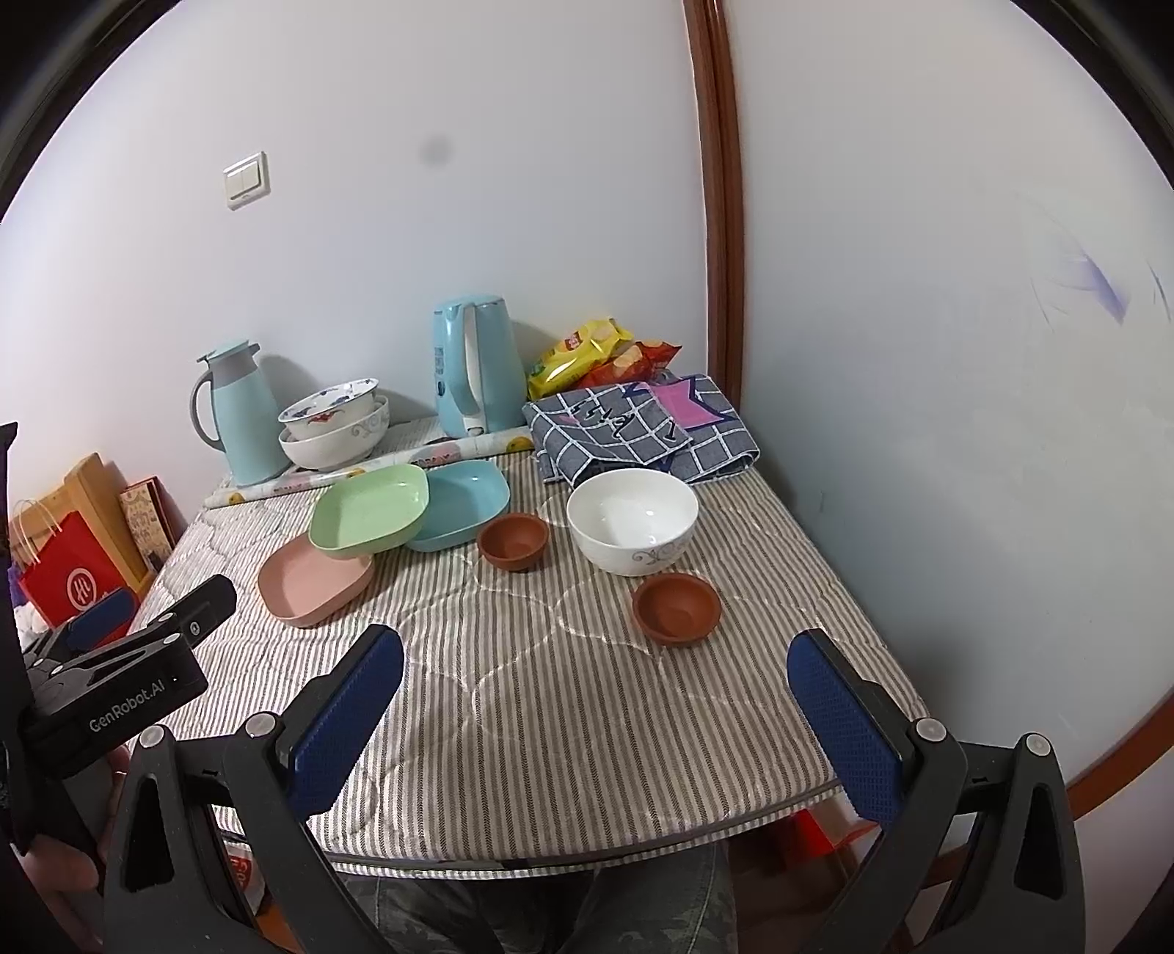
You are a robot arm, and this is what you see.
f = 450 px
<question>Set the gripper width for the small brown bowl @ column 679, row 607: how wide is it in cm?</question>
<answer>7.1</answer>
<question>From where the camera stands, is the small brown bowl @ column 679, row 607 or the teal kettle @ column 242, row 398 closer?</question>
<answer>small brown bowl</answer>
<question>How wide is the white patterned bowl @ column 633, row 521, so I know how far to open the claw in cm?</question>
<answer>11.8</answer>
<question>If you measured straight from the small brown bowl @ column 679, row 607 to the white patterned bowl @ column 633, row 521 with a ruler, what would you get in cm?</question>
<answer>11.7</answer>
